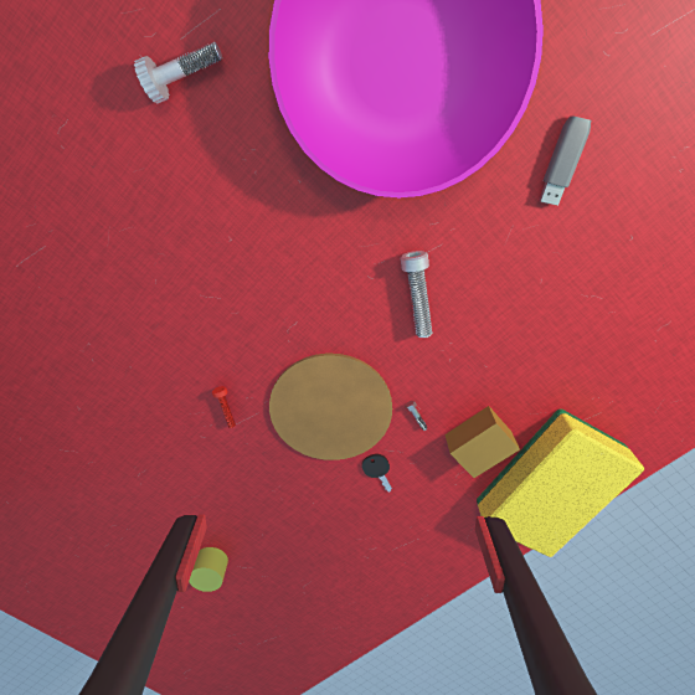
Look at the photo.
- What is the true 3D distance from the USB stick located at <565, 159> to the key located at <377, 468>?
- 27.0 centimeters
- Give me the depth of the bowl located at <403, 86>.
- 30.5 centimeters
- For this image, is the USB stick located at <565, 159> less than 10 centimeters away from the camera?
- Nope
